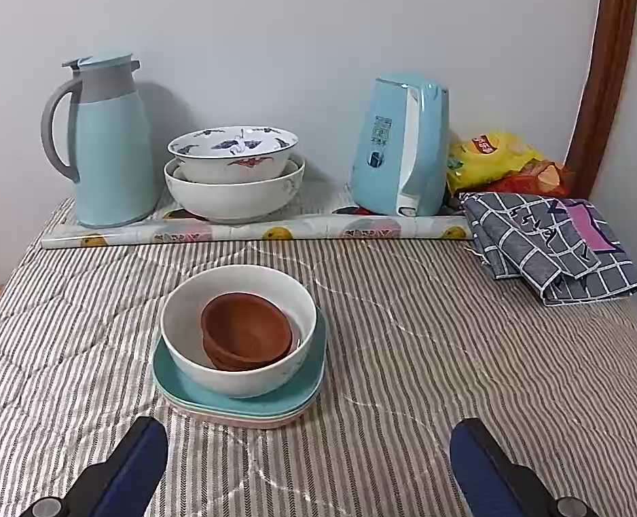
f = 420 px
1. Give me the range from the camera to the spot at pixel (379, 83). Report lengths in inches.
21.8
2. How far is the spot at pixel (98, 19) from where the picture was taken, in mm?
502
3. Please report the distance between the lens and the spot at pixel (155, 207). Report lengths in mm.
599
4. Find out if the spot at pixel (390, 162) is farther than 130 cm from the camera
No.
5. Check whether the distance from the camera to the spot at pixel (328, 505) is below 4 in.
No.
